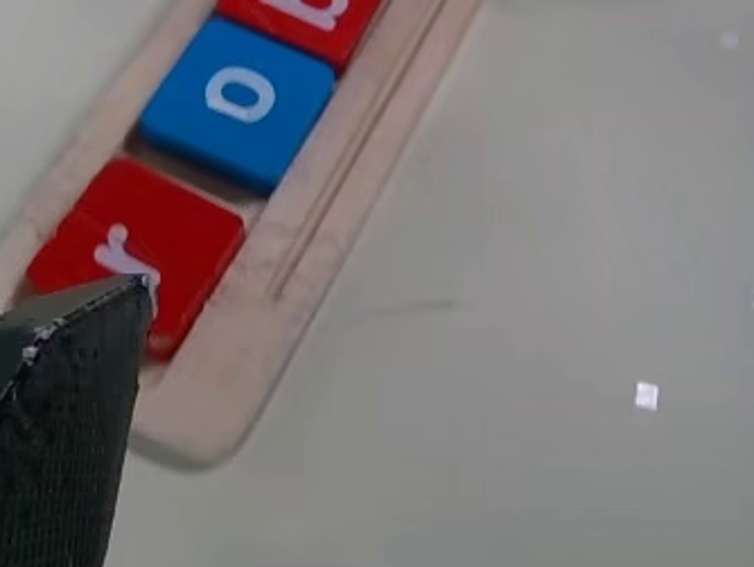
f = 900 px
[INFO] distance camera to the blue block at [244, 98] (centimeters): 18.4
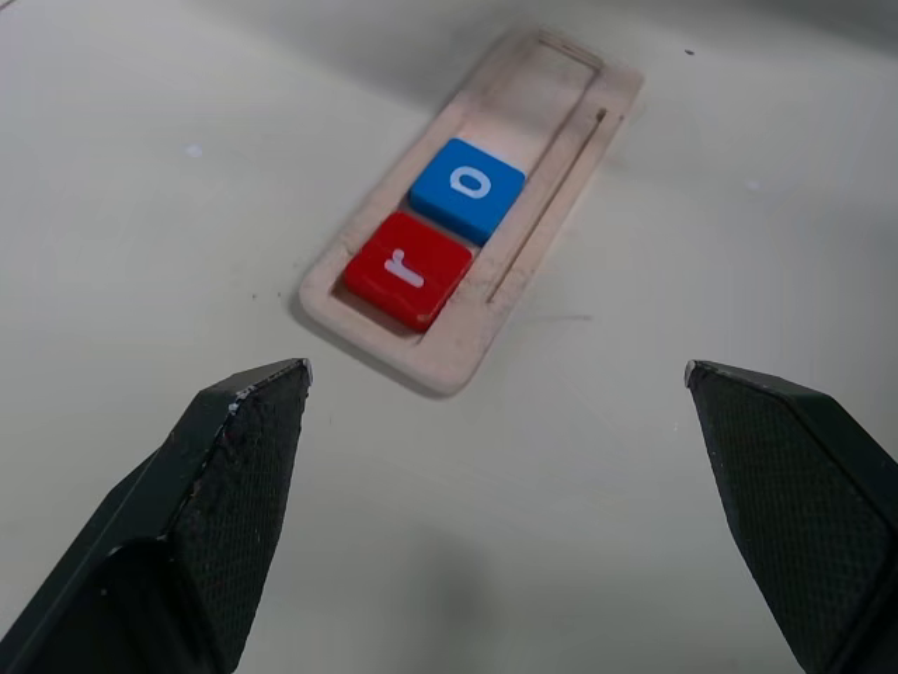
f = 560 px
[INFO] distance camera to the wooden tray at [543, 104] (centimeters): 21.5
